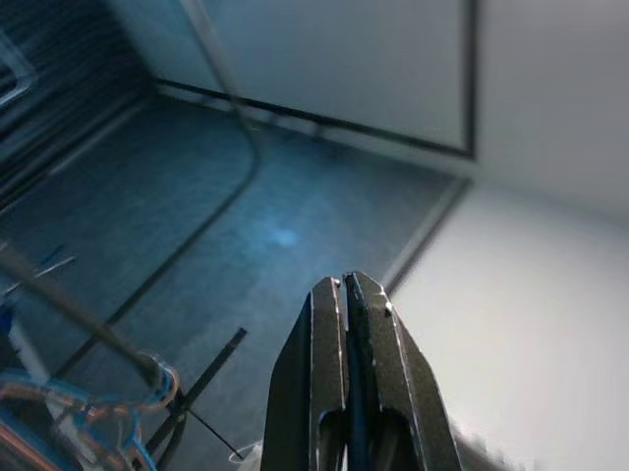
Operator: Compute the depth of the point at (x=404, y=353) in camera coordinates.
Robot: about 8 centimeters
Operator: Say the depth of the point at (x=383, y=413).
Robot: about 7 centimeters
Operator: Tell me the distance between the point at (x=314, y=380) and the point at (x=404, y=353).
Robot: about 2 centimeters
